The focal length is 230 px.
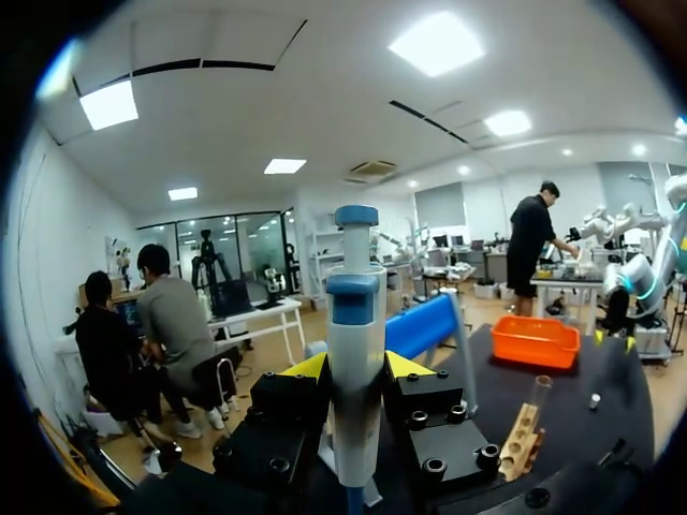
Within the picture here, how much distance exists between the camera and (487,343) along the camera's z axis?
0.653 metres

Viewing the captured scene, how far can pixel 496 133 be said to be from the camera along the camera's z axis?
238.3 centimetres

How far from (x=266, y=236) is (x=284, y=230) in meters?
0.520

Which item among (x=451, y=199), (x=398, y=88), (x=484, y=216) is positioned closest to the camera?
(x=398, y=88)

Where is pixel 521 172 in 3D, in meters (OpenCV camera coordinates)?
(3.689, -2.136, 3.724)

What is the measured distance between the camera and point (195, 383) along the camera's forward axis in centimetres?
77.2

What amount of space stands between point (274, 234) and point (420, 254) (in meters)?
4.019

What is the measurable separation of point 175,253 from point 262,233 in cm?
234.7

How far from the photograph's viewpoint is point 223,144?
7.293 ft

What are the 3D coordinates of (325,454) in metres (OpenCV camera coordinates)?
(-0.053, 0.339, 0.311)

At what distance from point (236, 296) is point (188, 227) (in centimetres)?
413.5

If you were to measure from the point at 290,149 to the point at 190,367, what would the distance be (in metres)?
3.005

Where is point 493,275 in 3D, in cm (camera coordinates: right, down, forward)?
(248.8, 12.3, 356.1)

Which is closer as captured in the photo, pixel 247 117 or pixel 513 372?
pixel 513 372

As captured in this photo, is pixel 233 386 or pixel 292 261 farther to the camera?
pixel 292 261

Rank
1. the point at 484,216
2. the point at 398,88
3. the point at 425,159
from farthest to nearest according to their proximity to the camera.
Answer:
the point at 484,216, the point at 425,159, the point at 398,88

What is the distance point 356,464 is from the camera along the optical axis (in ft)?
0.267

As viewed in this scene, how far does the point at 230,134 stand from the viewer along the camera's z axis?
2059mm

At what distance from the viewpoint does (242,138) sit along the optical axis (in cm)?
223.3

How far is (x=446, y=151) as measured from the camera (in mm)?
3386

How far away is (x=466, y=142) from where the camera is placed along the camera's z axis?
2.909 metres

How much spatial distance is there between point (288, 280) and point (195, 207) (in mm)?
3100

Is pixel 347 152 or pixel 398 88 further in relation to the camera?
pixel 347 152
